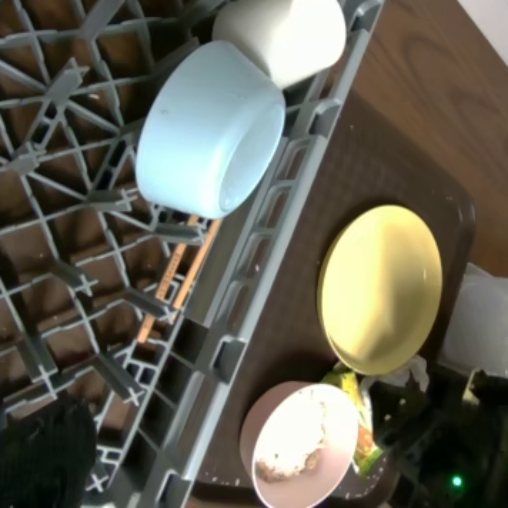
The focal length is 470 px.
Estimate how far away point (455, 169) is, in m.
0.592
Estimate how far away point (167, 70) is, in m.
0.341
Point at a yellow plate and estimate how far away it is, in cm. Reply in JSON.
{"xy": [381, 274], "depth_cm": 51.8}
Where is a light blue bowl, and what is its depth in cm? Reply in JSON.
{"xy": [210, 137], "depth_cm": 26.3}
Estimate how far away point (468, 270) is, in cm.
60.7
